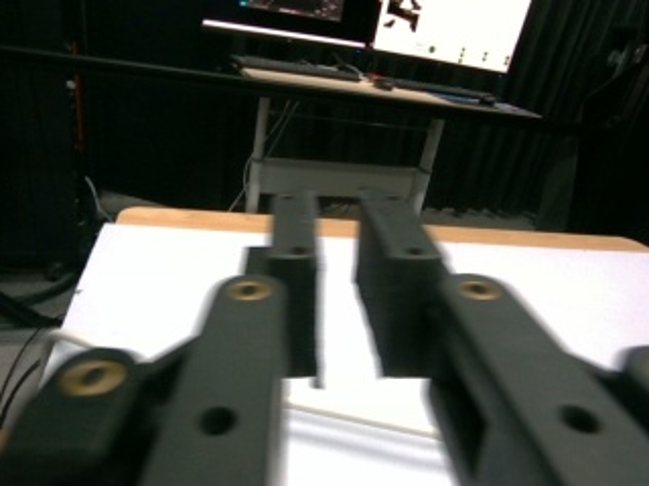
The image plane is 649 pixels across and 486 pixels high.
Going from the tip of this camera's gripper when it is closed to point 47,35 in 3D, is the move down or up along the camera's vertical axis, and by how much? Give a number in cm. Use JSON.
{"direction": "up", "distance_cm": 58.4}

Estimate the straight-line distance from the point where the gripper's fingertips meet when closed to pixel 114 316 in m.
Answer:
0.262

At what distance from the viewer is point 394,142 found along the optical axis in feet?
8.058

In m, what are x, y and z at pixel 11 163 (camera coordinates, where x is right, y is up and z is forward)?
(-0.950, 0.243, 1.284)

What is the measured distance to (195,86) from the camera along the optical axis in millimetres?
1059

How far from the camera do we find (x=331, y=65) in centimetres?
181.9

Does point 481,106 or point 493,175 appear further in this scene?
point 493,175

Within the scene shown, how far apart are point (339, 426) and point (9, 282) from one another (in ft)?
5.223

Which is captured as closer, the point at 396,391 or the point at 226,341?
the point at 226,341

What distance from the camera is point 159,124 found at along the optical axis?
1.936m

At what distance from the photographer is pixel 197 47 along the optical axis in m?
1.794

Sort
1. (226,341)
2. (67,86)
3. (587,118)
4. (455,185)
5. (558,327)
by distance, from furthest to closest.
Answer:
(455,185)
(587,118)
(67,86)
(558,327)
(226,341)

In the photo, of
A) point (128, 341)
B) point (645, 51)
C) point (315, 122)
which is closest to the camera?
point (128, 341)

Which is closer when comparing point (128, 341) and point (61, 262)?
point (128, 341)

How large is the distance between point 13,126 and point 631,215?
6.504ft

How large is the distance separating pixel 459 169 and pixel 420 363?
9.333 ft

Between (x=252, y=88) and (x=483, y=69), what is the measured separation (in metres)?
1.195

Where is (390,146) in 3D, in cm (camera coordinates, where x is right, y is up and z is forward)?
(36.3, 53.4, 246.5)

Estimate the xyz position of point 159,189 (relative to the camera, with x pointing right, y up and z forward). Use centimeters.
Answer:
(-78.7, 25.5, 205.9)

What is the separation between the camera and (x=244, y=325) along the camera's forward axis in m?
0.066

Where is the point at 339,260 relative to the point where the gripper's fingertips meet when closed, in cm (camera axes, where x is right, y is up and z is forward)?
(1.1, -1.6, 35.3)

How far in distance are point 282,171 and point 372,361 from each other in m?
1.671

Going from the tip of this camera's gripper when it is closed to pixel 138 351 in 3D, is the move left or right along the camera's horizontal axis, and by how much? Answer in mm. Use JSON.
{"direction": "left", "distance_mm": 128}

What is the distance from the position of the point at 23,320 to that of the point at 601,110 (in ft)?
6.721

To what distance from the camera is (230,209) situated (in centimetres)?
211.8

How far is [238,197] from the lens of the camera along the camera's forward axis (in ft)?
6.813

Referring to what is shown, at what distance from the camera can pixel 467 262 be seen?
0.514m
